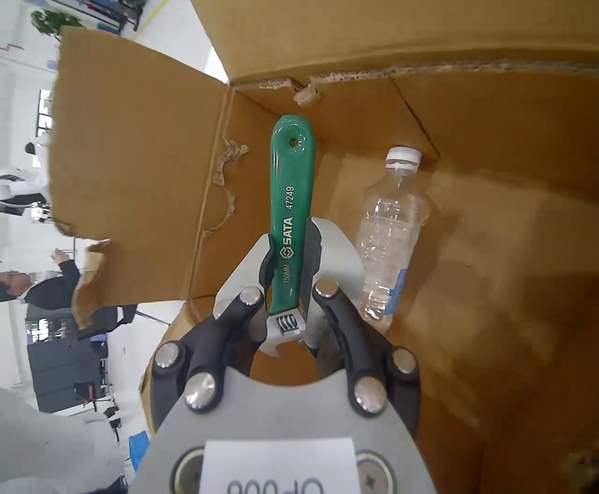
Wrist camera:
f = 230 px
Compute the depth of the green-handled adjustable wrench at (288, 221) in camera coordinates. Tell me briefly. Estimated at 12.0 centimeters.
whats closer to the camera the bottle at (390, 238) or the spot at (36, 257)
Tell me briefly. It's the bottle at (390, 238).
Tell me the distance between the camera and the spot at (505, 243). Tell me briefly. Approximately 17.7 centimeters.
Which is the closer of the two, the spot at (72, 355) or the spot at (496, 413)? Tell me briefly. The spot at (496, 413) is closer.
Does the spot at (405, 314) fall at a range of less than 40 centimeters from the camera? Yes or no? Yes.
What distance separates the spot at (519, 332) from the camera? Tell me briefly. Somewhere near 16.9 centimeters.
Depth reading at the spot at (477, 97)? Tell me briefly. The depth is 9.8 centimeters.
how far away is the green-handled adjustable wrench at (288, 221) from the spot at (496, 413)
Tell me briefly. They're about 25.2 centimeters apart.
